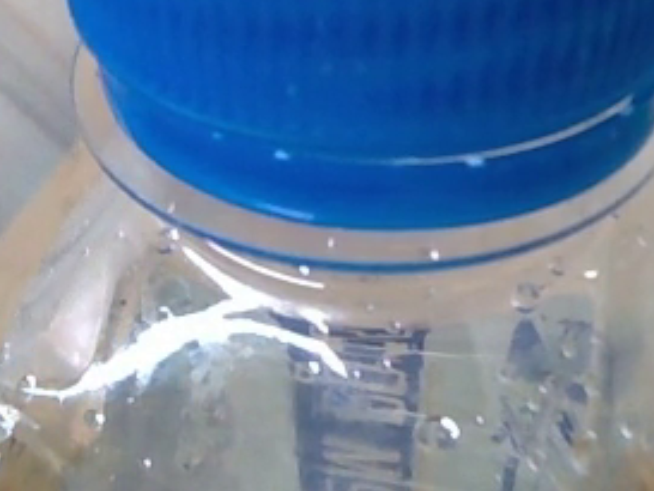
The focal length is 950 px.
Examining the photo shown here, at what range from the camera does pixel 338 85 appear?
0.060 metres

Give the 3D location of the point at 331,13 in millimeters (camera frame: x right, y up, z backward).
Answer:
(0, 14, -56)

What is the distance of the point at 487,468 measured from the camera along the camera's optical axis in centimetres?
6.9

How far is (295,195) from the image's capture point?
2.69 inches

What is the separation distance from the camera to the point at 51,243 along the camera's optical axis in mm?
653

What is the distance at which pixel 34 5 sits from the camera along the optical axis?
2.324 feet

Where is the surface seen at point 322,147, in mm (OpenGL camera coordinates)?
(0, 7, -64)

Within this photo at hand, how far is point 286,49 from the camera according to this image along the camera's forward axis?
59 mm

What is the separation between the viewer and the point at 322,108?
0.062 meters

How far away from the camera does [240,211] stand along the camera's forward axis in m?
0.072

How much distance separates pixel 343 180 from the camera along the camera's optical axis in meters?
0.067

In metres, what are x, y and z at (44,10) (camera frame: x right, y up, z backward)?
(-0.217, 0.181, -0.715)
